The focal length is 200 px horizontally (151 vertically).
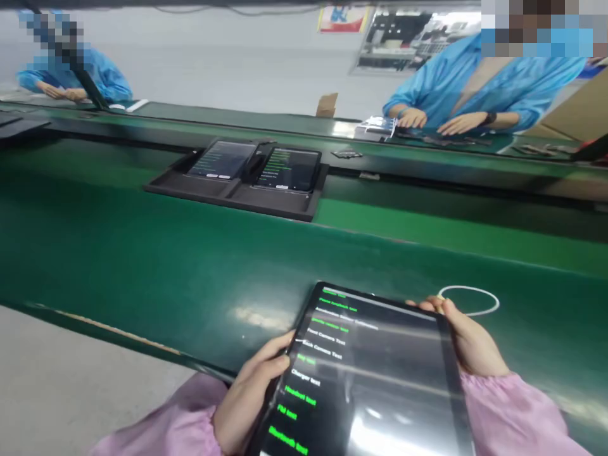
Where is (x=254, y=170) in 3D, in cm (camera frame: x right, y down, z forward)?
(-14.2, -21.6, 54.9)

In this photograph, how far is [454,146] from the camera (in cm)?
90.6

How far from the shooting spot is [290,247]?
0.399 metres

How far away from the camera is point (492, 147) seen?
95.6 cm

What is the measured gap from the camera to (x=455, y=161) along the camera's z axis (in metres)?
0.778

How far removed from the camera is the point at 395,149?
33.01 inches

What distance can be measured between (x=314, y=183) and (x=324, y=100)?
1.151 m

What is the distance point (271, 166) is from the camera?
56.7cm

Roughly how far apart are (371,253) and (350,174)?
0.368 meters

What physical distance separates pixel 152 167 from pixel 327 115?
1.244 metres

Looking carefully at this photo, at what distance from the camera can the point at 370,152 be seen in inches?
31.28

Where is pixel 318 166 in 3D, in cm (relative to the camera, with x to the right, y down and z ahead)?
(3.5, -23.4, 60.1)

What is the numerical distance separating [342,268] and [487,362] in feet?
0.657

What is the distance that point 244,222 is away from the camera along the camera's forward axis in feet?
1.358

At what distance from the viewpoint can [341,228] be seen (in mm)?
444

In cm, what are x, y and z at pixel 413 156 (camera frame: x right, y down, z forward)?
(36.1, -32.7, 78.3)

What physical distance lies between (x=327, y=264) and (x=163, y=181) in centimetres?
47.5

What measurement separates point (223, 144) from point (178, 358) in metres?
0.714
